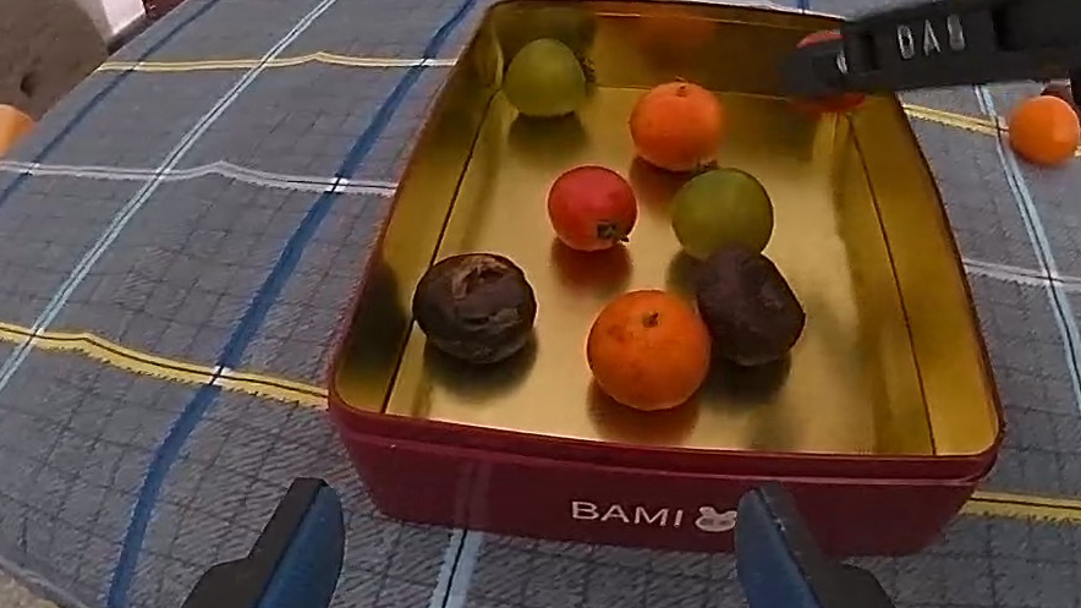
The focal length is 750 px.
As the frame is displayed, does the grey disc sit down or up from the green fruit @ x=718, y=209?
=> Up
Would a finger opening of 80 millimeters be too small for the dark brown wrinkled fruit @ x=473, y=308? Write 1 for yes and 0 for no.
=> 0
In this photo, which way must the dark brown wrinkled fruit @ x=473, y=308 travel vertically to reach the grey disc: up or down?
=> Up
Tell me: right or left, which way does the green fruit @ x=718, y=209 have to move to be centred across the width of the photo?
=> Left
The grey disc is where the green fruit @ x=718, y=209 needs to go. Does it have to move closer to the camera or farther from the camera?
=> Farther
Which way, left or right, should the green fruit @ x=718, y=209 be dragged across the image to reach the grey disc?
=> Left
